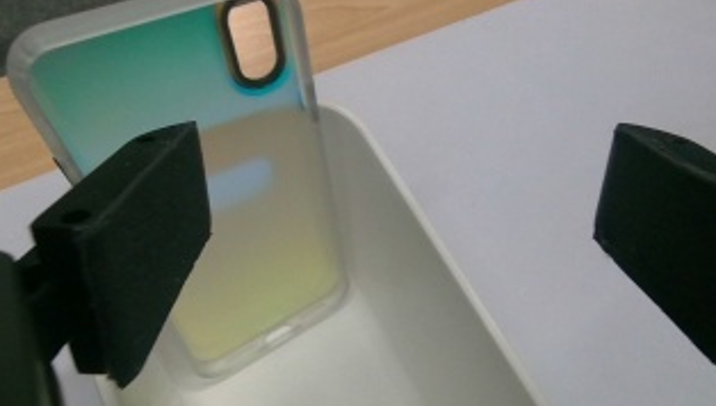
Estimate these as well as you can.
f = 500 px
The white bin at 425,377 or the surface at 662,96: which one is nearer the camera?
white bin at 425,377
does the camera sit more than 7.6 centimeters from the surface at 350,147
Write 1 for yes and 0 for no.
1
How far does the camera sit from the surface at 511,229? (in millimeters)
260
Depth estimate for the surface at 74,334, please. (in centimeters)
7.3
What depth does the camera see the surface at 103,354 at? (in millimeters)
74
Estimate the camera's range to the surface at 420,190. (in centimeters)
26.7
